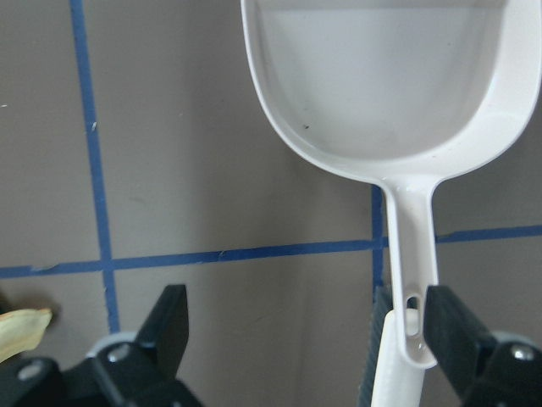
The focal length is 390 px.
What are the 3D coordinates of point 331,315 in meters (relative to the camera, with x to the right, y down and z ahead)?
(0.050, 0.099, 0.343)

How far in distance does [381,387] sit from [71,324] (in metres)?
0.254

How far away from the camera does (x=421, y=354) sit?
0.210 metres

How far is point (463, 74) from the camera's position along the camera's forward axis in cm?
33.0

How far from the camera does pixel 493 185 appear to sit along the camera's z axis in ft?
1.131

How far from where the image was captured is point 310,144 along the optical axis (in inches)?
12.90

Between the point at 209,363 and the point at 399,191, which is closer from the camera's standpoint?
the point at 399,191

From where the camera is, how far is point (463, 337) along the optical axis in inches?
4.37

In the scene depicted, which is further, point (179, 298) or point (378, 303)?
point (378, 303)

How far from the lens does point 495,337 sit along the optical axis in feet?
0.342

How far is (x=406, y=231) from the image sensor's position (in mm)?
248

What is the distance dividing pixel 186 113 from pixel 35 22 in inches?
5.41

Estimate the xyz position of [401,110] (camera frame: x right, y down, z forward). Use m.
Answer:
(0.108, -0.078, 0.333)

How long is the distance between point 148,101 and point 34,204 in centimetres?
12.7

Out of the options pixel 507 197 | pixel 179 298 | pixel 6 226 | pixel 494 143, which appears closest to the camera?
pixel 179 298

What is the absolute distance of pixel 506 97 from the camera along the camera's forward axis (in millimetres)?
312

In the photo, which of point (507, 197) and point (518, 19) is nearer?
point (518, 19)

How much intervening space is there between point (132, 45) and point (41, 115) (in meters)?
0.093

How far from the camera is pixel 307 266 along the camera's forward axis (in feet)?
1.113

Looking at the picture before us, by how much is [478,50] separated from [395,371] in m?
0.264

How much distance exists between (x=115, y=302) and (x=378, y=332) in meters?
0.216

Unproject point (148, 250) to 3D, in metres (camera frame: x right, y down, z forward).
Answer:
(-0.106, 0.040, 0.331)

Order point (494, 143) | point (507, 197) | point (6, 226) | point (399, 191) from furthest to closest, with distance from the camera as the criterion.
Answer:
point (507, 197)
point (6, 226)
point (494, 143)
point (399, 191)
